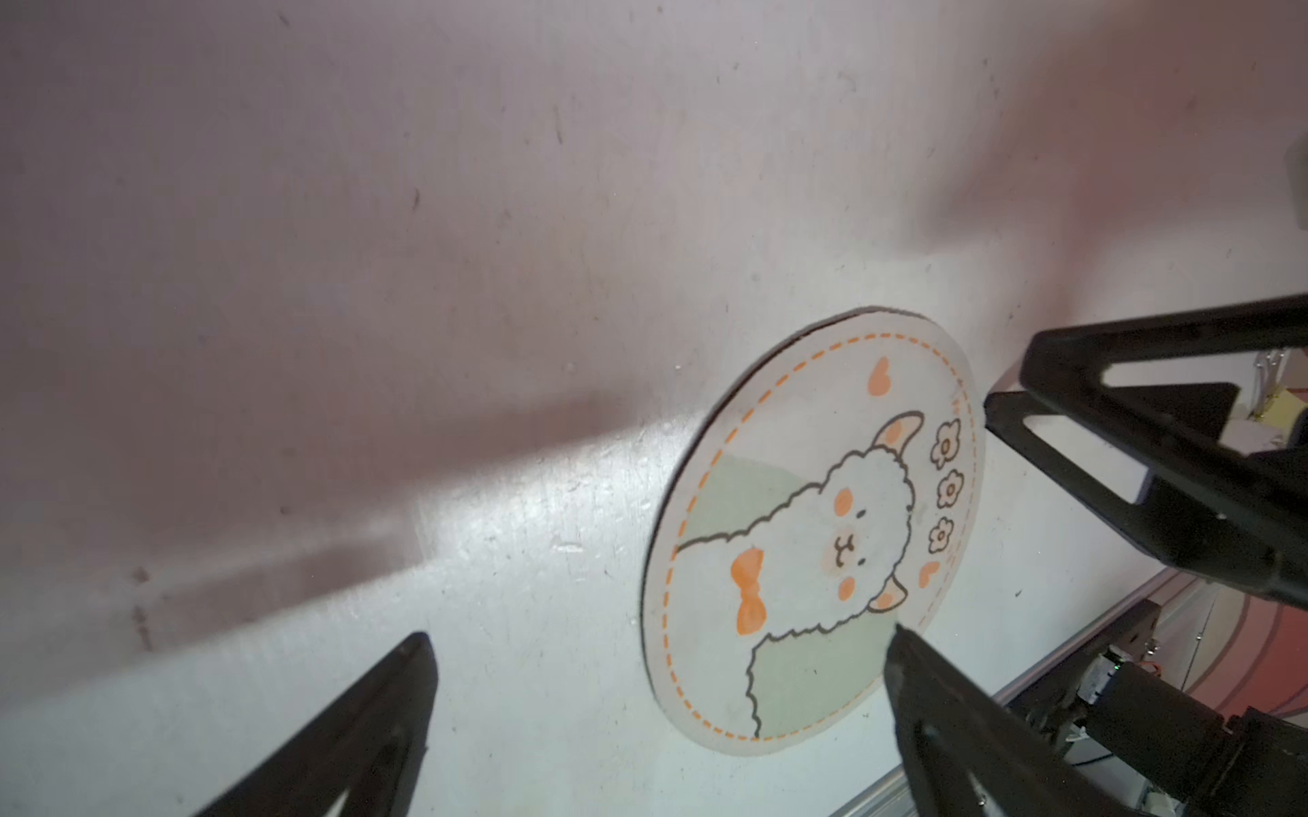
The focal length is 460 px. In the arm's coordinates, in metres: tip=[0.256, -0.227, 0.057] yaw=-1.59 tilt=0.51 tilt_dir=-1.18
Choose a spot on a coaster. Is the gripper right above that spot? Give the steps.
Coaster: pixel (815, 523)
Spot straight below the gripper: (584, 550)
Offset right in the image ≈ 0.091 m
Offset up in the image ≈ -0.014 m, after correcting for the viewing angle (in raw pixels, the point is above the landing spot)
Image right, in the arm's axes = (cos(yaw), sin(yaw)) = (cos(-1.59), sin(-1.59)) = (-0.019, -1.000)
Image up, in the arm's axes = (-sin(yaw), cos(yaw)) = (1.000, -0.019)
Move = offset right × image right + offset up × image up = 0.091 × (-0.019, -1.000) + (-0.014) × (1.000, -0.019) = (-0.016, -0.091) m
New position = tip + move = (0.256, -0.227) + (-0.016, -0.091) = (0.240, -0.318) m
Distance to move = √((-0.016)² + (-0.091)²) = 0.092 m
Lined up (within 0.02 m)? 0.092 ≥ 0.02, so no
